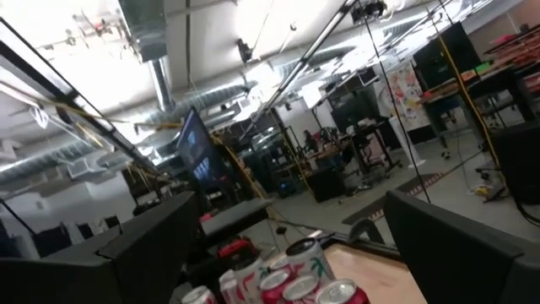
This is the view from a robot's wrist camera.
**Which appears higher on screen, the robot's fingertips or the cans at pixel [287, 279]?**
In the photo, the robot's fingertips appear higher than the cans at pixel [287, 279].

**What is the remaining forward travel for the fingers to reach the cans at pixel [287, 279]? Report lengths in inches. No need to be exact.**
The cans at pixel [287, 279]: 9 inches.

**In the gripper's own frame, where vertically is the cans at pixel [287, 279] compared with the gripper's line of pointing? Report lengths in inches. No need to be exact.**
11 inches down in the tool frame.

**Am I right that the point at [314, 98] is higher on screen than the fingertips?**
Yes.

